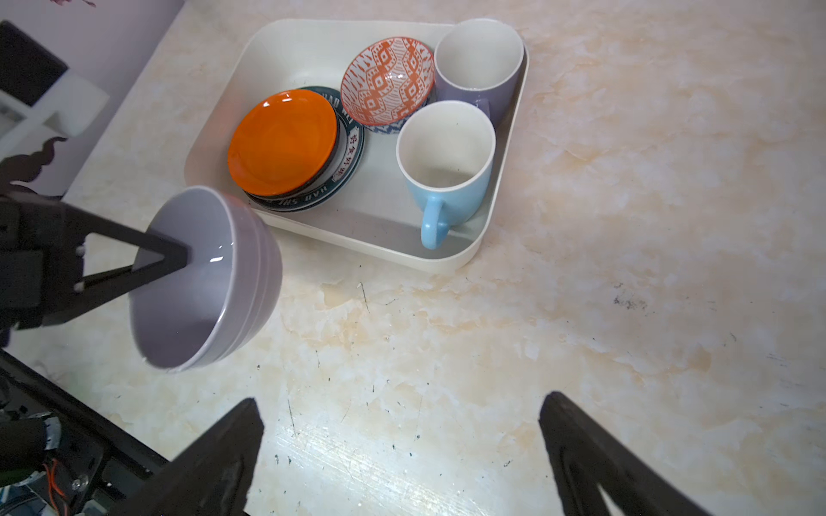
Is the light-blue mug @ [445, 145] sitting left or right of the fingertips? Tell me briefly.

Confirmed: right.

What's the left-right, up-down, front-back correction to get the jaws on the lavender mug @ [480, 52]? Tell me briefly.

9.0 cm right, 12.2 cm up and 31.0 cm forward, gripper frame.

Is 90 cm more than the distance from the fingertips to the glossy round orange plate @ [282, 145]?

Yes.

in the cam frame, jaws up or down toward the light-blue mug @ [445, 145]
Tell me briefly.

Direction: up.

Please report the distance between the lens and the light-blue mug @ [445, 145]. Tell me briefly.

Around 28.2 cm.

